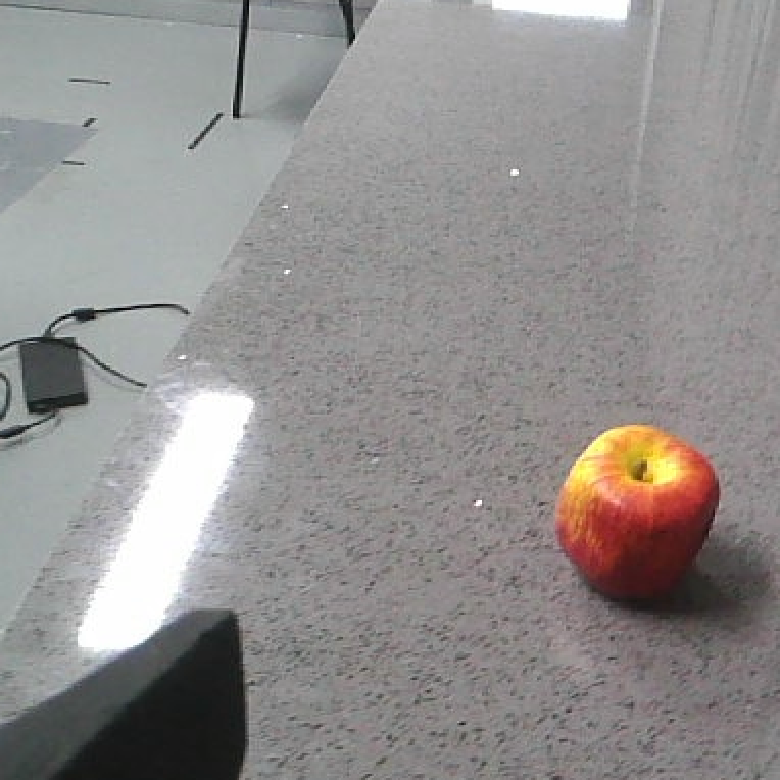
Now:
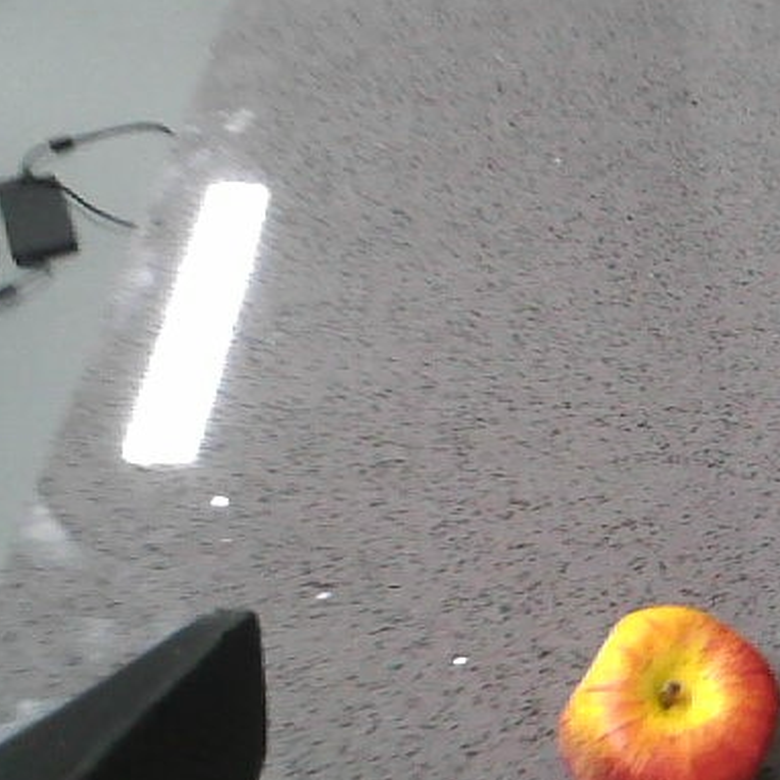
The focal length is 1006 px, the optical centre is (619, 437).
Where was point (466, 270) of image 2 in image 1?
[487, 289]
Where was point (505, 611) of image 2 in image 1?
[512, 479]
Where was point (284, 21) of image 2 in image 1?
[350, 142]
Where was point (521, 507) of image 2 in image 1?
[525, 423]
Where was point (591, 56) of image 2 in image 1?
[585, 180]
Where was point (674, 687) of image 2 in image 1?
[643, 464]
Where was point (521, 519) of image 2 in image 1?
[525, 430]
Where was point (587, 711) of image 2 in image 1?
[581, 472]
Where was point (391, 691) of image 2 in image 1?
[425, 515]
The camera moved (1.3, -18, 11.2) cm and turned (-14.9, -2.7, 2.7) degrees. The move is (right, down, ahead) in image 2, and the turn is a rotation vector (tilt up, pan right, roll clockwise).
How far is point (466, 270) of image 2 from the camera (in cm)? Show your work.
Same point in image 1: (487, 289)
Lens distortion: small
Corrected for the turn = (487, 289) rotated by (14.9, 2.7, -2.7) degrees = (513, 12)
Disparity in y = 12 - 270 = -258 px
Pixels from centre = 12 - 437 = -425 px
Depth = (focal length × move down - pixels from centre × move ahead) / disparity = (1006 × (-18) - (-425) × 11.2) / (-258) = (-18108 - (-4760)) / (-258) = -13348 / (-258) = 51.7 cm
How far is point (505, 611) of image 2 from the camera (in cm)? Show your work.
Same point in image 1: (512, 479)
Lens distortion: small
Corrected for the turn = (512, 479) rotated by (14.9, 2.7, -2.7) degrees = (554, 218)
Disparity in y = 218 - 611 = -393 px
Pixels from centre = 218 - 437 = -219 px
Depth = (focal length × move down - pixels from centre × move ahead) / disparity = (1006 × (-18) - (-219) × 11.2) / (-393) = (-18108 - (-2452.8)) / (-393) = -15655.2 / (-393) = 39.8 cm
